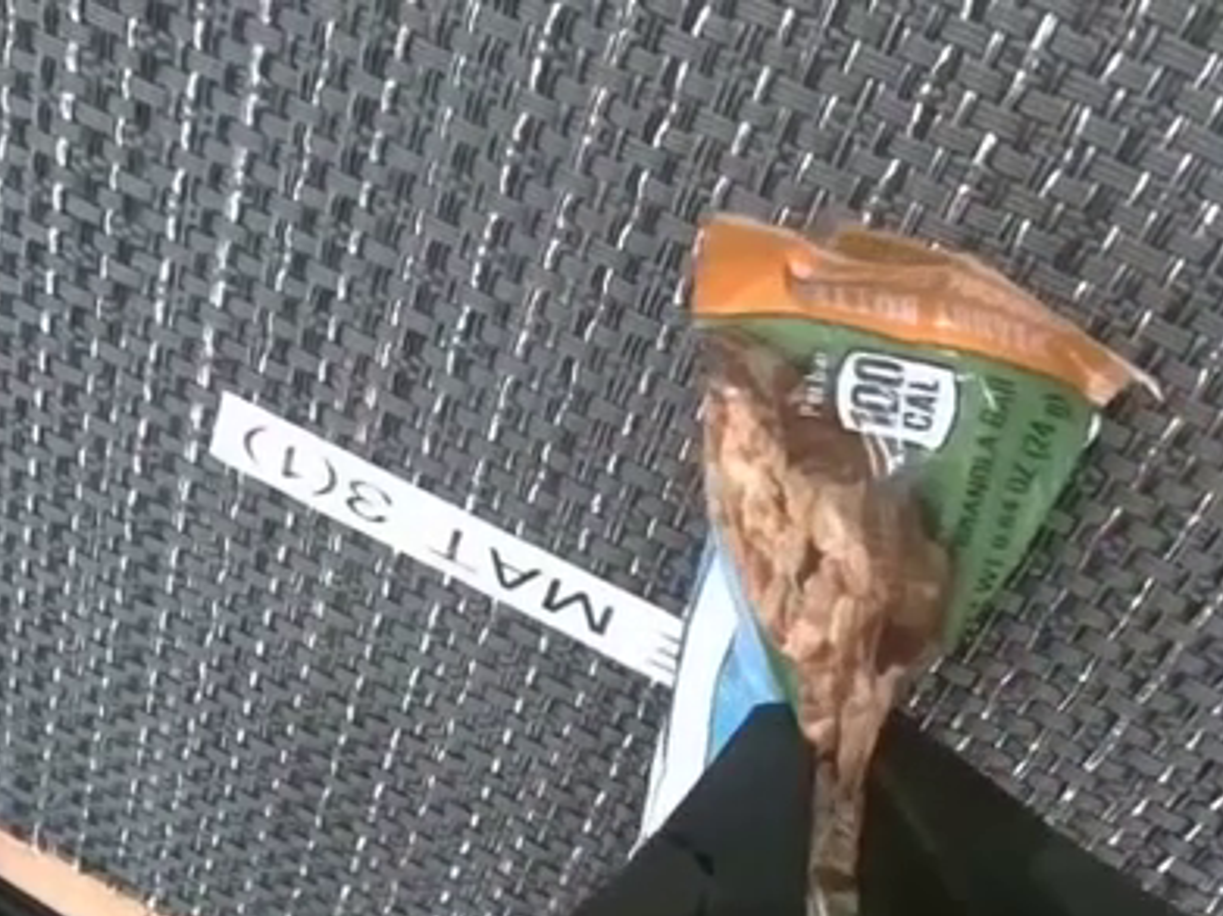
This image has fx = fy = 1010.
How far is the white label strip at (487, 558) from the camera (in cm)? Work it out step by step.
Real size ≈ 6.5 cm
Opposite edges: (217, 424), (676, 653)
Size in pixels = sqrt((676 - 217)^2 + (653 - 424)^2) = 513 px
Depth = focal length * real size / size in pixels = 1010 * 6.5 / 513 = 12.8 cm
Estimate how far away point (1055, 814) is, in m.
0.12
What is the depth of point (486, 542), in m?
0.12
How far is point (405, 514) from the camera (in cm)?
12.6
